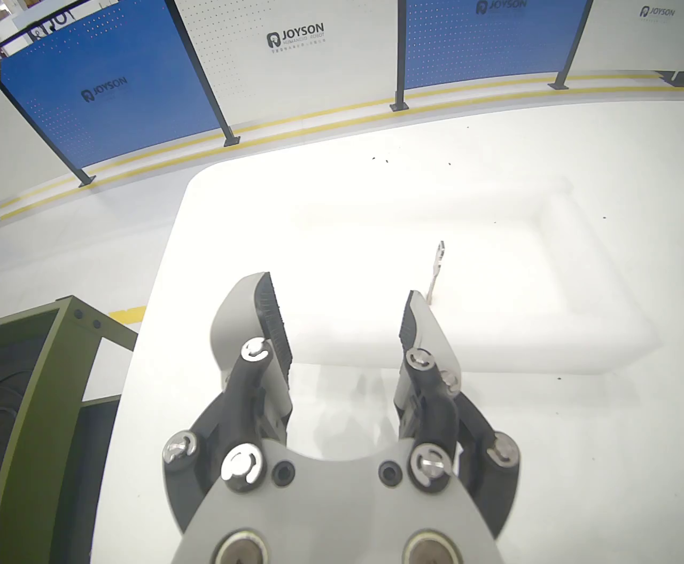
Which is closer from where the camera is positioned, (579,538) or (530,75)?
(579,538)

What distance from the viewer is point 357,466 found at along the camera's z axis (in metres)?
0.060

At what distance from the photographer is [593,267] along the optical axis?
0.172 m

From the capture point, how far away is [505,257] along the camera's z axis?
20.9 cm

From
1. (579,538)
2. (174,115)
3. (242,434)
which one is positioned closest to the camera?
(242,434)

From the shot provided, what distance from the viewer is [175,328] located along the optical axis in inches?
8.95

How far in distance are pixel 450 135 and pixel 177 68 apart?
2.346 metres

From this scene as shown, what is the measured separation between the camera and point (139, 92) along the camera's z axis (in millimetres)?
1793

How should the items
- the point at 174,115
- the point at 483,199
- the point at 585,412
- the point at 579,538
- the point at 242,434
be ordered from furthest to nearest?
the point at 174,115 → the point at 483,199 → the point at 585,412 → the point at 579,538 → the point at 242,434

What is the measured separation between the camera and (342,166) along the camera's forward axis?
0.340 meters

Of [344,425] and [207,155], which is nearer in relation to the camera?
[344,425]

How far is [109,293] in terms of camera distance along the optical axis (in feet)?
4.577

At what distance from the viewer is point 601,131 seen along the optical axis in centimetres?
32.6

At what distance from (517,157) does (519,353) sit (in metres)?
0.282

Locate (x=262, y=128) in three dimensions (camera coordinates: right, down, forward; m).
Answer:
(-0.662, -1.461, 2.218)

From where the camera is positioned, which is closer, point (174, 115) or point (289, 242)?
point (289, 242)

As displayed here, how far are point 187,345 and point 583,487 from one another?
0.967 feet

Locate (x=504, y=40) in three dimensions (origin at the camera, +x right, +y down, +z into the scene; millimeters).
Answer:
(1340, -2031, 1856)

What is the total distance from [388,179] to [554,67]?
3.163m

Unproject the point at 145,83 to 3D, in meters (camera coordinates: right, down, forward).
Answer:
(-1.418, -1.556, 1.747)

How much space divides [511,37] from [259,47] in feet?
6.478

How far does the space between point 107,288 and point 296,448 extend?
1.829m

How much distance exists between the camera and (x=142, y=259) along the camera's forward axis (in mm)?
1516
